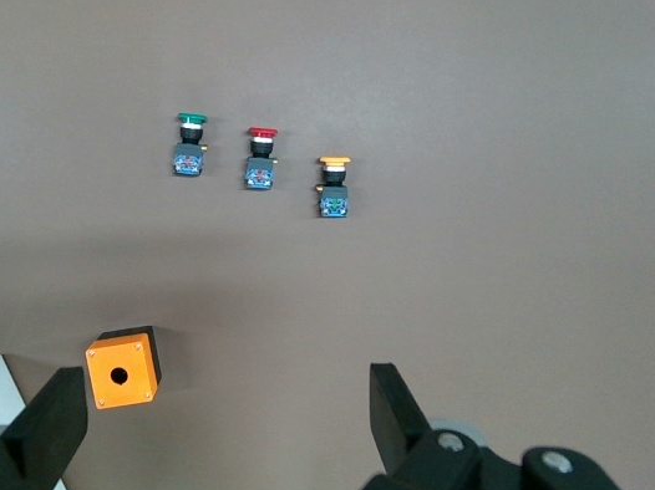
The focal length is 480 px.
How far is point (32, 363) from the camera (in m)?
0.659
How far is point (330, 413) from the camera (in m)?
0.668
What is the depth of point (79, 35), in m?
0.622
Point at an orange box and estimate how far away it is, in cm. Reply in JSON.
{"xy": [122, 358], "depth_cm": 59.7}
